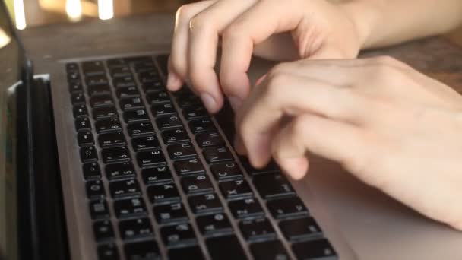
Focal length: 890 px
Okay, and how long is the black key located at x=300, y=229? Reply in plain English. It measures roughly 1.6 cm.
